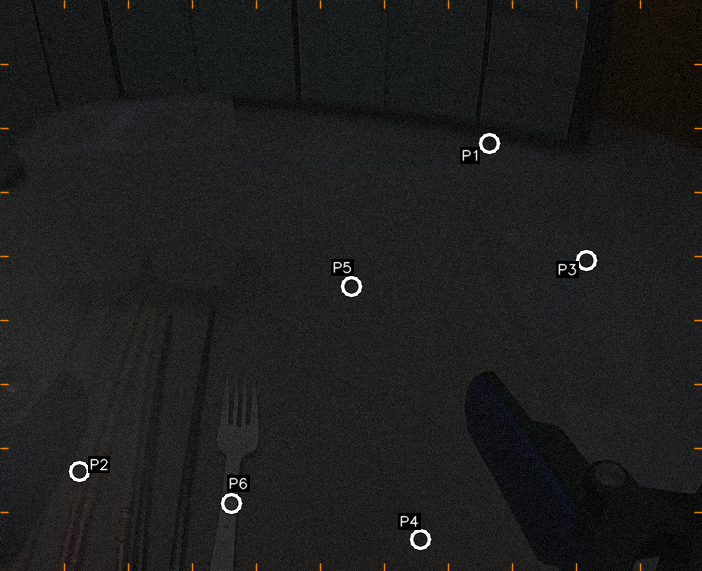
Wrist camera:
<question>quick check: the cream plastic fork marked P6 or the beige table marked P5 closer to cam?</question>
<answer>The cream plastic fork.</answer>
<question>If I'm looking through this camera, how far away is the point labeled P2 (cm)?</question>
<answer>About 20.8 cm.</answer>
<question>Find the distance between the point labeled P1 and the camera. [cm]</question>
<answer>About 165.3 cm.</answer>
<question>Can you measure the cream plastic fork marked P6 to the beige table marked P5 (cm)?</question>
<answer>About 17.6 cm.</answer>
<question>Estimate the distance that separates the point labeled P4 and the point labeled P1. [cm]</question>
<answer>About 167.0 cm.</answer>
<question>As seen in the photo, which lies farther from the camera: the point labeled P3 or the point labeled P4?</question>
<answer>The point labeled P3.</answer>
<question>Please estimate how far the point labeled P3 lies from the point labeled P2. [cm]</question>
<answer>About 128.2 cm.</answer>
